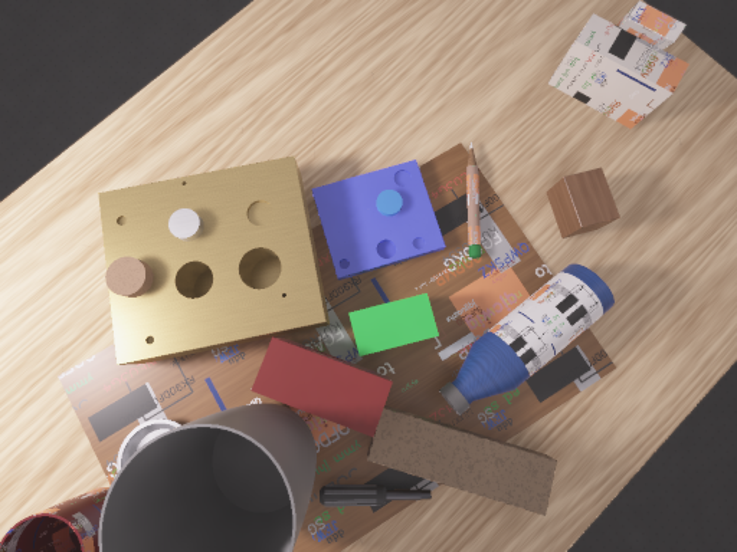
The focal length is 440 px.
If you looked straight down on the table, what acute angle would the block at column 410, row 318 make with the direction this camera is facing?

74 degrees

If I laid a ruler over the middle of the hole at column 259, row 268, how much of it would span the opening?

4.1 centimeters

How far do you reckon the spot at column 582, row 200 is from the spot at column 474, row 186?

10.9 centimeters

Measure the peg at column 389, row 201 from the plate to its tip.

0.8 centimeters

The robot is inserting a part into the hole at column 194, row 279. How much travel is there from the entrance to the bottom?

4.8 centimeters

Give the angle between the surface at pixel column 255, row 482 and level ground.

0 degrees

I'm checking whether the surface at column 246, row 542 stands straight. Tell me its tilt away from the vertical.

3 degrees

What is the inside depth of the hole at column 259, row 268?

4.6 centimeters

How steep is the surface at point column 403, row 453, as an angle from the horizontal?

0 degrees

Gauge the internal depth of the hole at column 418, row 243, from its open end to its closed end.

0.5 centimeters

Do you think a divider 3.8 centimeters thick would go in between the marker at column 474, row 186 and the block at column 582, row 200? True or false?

true

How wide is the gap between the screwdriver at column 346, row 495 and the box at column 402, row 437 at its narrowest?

1.2 centimeters

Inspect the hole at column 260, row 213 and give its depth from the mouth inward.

0.5 centimeters

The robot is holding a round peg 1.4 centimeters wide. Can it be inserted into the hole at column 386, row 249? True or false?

true

